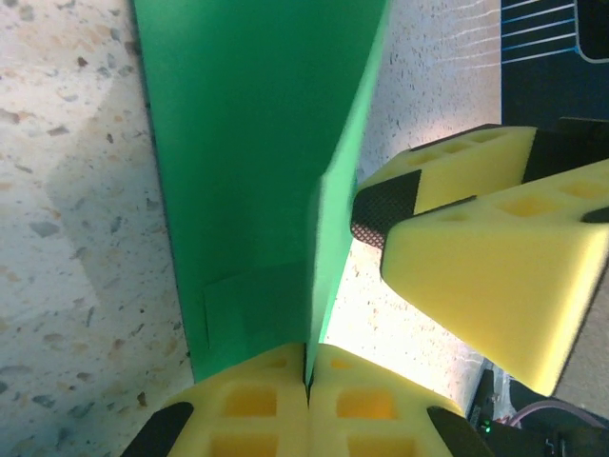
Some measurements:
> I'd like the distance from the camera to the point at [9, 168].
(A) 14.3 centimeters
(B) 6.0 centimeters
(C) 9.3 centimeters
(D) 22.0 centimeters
(B) 6.0 centimeters
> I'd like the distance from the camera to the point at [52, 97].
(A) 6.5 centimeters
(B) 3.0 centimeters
(A) 6.5 centimeters
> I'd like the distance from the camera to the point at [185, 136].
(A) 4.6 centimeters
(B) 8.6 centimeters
(B) 8.6 centimeters
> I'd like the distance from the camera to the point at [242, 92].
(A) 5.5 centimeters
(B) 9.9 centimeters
(B) 9.9 centimeters
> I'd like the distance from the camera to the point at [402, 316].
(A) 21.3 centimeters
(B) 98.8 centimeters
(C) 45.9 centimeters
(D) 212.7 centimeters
(A) 21.3 centimeters
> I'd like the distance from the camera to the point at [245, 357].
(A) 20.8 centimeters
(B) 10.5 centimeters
(B) 10.5 centimeters
